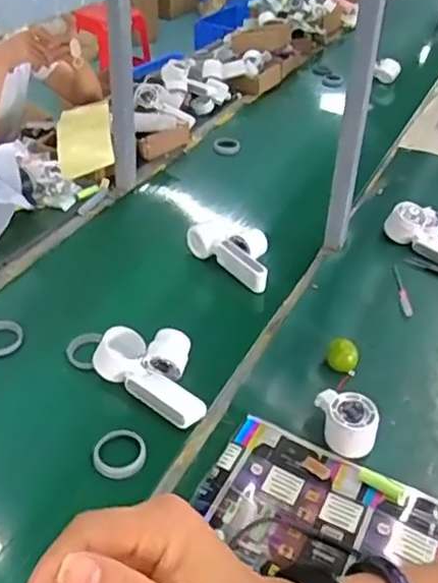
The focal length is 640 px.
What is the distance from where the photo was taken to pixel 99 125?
1332 mm

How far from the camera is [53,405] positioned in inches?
32.89

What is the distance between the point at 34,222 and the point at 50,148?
199 mm

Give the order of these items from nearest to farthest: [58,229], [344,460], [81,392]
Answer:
1. [344,460]
2. [81,392]
3. [58,229]

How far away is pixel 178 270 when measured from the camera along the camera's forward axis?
1.060 metres

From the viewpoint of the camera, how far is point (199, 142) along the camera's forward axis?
1406 mm

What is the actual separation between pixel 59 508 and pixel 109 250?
1.433ft

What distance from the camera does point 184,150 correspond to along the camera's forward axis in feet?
4.532

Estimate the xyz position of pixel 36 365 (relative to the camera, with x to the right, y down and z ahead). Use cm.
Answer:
(-24.4, 9.6, 87.2)

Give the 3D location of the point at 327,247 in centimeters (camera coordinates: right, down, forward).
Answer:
(18.5, -7.7, 108.7)

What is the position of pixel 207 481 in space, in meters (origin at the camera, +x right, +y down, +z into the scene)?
(-0.013, 0.206, 0.733)

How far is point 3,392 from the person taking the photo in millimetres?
842

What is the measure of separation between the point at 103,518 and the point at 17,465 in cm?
52.6

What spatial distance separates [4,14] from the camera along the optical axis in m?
0.312

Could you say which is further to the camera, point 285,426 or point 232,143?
point 232,143

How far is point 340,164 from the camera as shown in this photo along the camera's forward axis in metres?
1.015

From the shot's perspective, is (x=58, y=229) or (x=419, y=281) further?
(x=58, y=229)

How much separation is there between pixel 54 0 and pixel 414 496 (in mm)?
620

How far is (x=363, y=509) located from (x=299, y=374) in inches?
8.32

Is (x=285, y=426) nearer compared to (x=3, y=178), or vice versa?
(x=285, y=426)

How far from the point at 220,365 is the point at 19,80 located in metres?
0.879

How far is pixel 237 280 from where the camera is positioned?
3.382 feet

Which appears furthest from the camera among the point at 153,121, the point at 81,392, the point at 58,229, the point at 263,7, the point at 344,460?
the point at 263,7
